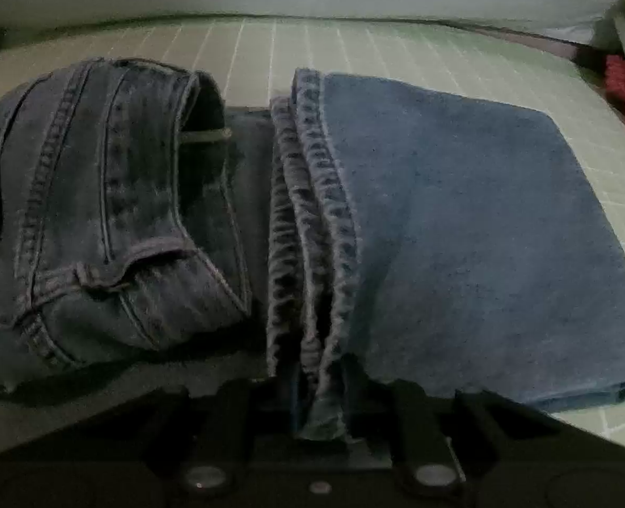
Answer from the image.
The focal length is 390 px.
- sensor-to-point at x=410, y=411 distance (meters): 0.08
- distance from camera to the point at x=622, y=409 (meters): 0.18
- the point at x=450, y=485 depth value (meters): 0.05
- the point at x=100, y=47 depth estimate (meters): 0.41
